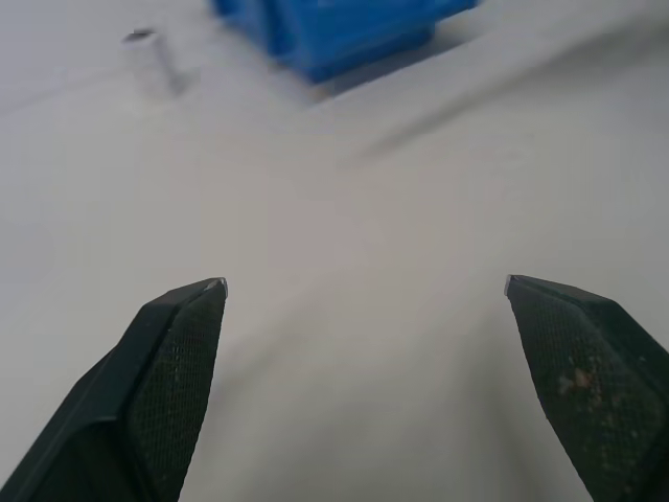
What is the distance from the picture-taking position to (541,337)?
8.6cm

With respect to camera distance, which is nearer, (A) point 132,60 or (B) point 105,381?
(B) point 105,381

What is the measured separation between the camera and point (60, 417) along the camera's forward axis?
57 mm

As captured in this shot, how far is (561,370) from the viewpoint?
78 mm

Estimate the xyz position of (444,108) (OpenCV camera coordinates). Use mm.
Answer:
(62, -82, 233)

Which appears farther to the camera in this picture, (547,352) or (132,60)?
(132,60)

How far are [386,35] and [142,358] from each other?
0.232 meters

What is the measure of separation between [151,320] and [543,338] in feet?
0.252

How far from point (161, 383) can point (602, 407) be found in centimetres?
7.2

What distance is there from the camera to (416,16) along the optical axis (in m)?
0.238

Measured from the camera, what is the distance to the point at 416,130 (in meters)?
0.222

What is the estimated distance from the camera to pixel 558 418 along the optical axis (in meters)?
0.078

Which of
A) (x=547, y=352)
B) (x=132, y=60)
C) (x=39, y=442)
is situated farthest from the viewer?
(x=132, y=60)

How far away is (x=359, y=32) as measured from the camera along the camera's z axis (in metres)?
0.227

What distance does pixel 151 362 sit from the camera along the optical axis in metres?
0.063

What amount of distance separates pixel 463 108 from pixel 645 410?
203 millimetres

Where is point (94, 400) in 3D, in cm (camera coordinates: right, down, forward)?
(-3.4, 2.1, 5.8)

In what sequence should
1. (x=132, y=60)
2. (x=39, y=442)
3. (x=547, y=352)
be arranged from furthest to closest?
(x=132, y=60), (x=547, y=352), (x=39, y=442)

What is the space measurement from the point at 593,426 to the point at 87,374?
8.2 cm

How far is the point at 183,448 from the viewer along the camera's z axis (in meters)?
0.073

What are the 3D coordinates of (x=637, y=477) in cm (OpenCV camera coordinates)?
(4.4, 3.3, 6.0)

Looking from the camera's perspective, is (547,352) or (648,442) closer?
(648,442)

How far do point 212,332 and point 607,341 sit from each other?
0.076 m
